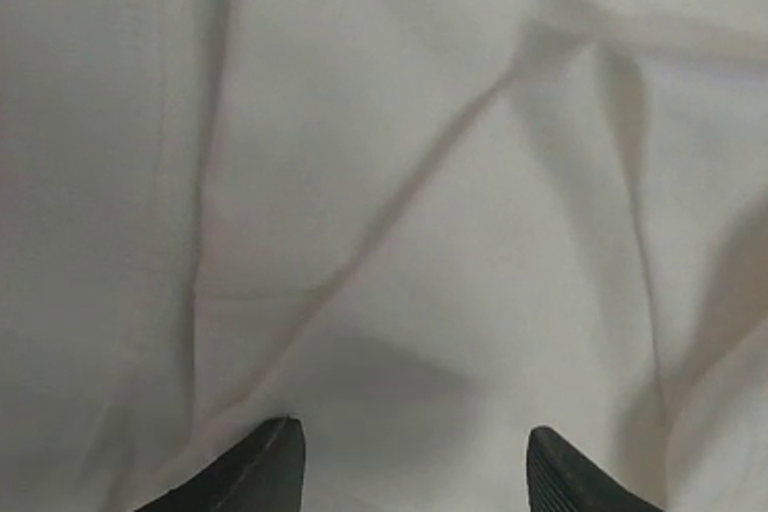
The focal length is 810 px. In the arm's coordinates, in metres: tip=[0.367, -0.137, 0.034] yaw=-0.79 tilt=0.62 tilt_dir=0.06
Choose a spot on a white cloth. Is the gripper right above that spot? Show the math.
White cloth: pixel (502, 207)
Spot straight below the gripper: (385, 416)
Error right in the image: about 0.023 m
Error up in the image: about 0.039 m
Image right, in the arm's axes = (cos(yaw), sin(yaw)) = (cos(-0.79), sin(-0.79)) = (0.704, -0.710)
Image up, in the arm's axes = (-sin(yaw), cos(yaw)) = (0.710, 0.704)
Move = error right * image right + error up * image up = 0.023 * (0.704, -0.710) + 0.039 * (0.710, 0.704) = (0.044, 0.011) m
Goal = tip + move = (0.367, -0.137) + (0.044, 0.011) = (0.411, -0.126) m
Length of the move = sqrt(0.044^2 + 0.011^2) = 0.045 m
Lined up (within 0.02 m)? 0.045 >= 0.02, so no
